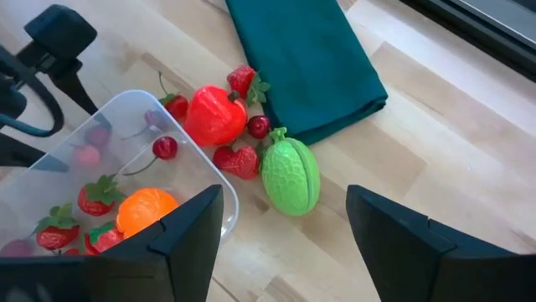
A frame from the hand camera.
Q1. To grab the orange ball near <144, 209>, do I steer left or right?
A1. left

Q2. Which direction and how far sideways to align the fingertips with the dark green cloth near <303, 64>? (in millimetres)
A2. right 28 mm

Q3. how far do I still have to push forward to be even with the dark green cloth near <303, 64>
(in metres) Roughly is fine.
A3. 0.21 m

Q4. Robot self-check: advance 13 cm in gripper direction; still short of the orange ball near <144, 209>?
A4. nope

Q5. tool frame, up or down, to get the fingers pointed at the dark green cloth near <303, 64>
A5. up

